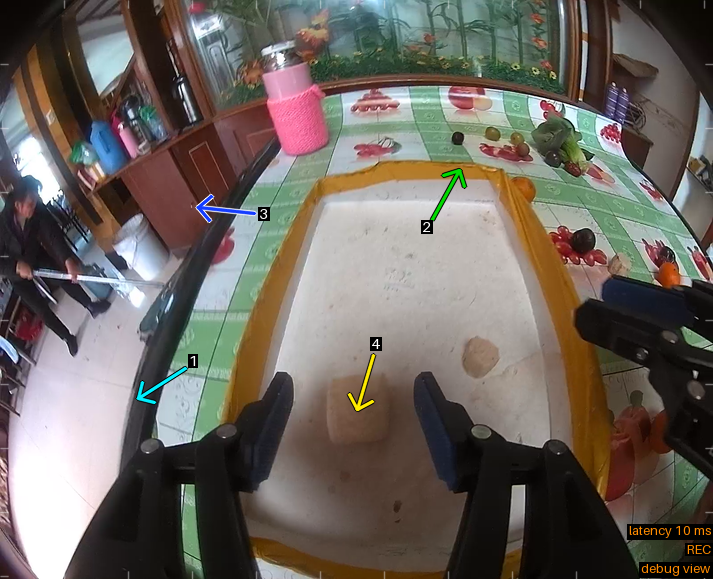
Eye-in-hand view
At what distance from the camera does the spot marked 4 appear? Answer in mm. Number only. 124
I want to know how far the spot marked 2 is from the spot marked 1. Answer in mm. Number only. 347
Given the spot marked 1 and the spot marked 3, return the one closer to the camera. spot marked 1
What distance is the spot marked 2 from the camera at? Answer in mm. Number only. 218
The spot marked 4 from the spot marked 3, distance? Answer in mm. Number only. 1475
